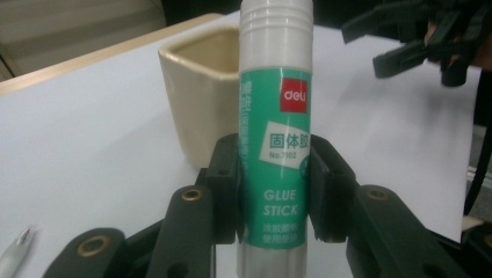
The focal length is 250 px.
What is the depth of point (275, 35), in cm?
8.3
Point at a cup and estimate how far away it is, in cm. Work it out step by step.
Position in the image: (199, 56)
Endpoints: (199, 31), (199, 167)
Size in the image = 167 - 31 = 136 px
True size: about 11.2 cm
Depth = focal length * true size / size in the image = 250 * 11.2 / 136 = 20.6 cm
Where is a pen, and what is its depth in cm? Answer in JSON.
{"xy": [15, 251], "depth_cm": 16.9}
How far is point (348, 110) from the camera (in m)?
0.298
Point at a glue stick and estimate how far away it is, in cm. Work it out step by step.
Position in the image: (275, 37)
Endpoints: (239, 138), (308, 139)
Size in the image = sqrt((308 - 239)^2 + (139 - 138)^2) = 69 px
True size: about 2.4 cm
Depth = focal length * true size / size in the image = 250 * 2.4 / 69 = 8.7 cm
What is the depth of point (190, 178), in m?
0.223
